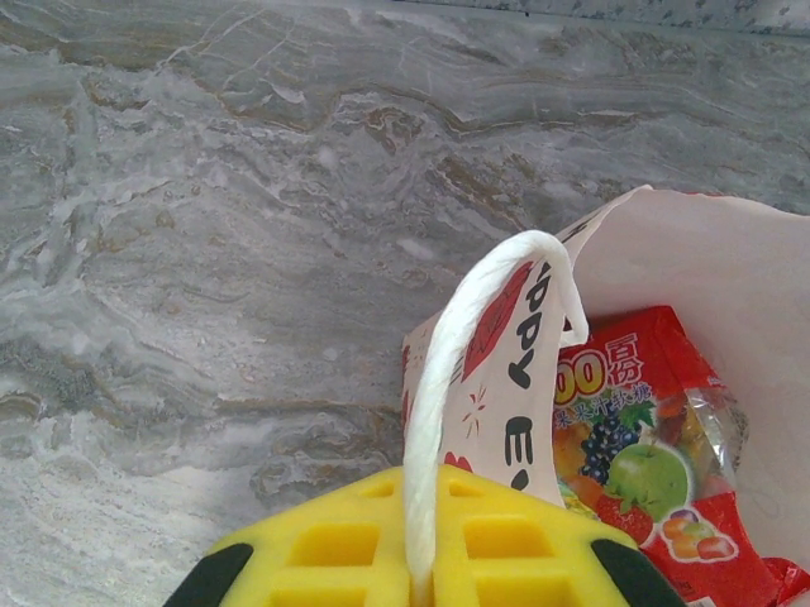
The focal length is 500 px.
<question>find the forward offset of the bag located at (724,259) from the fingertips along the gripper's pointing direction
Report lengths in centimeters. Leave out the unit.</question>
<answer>13.3</answer>
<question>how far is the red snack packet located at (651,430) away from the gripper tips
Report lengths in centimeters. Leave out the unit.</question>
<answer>19.1</answer>
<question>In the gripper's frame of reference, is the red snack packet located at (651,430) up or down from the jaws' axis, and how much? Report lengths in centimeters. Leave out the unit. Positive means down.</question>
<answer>+8.8</answer>
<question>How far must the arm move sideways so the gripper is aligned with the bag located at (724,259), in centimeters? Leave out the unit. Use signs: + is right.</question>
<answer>+13.3</answer>
